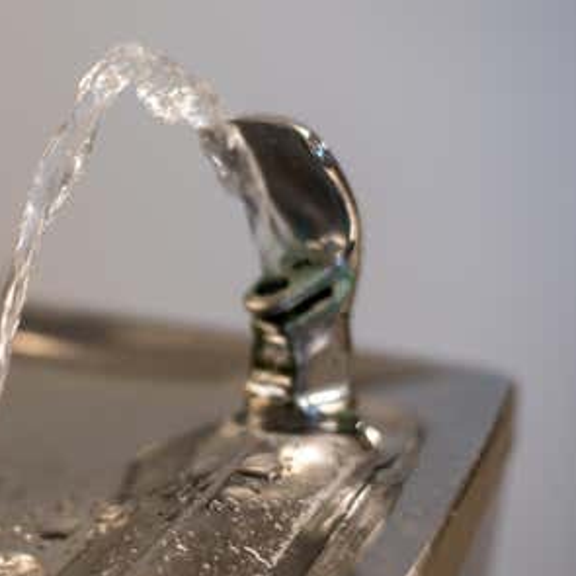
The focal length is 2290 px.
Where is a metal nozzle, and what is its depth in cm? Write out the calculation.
Location: (301, 286)
Edge pixels: (297, 125), (305, 426)
Apparent span = sqrt((305 - 297)**2 + (426 - 125)**2) = 301 px
True span ~ 6.2 cm
Depth = focal length * true span / apparent span = 2290 * 6.2 / 301 = 47.2 cm
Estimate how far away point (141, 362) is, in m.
0.533
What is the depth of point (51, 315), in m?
0.547
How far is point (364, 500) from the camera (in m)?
0.436
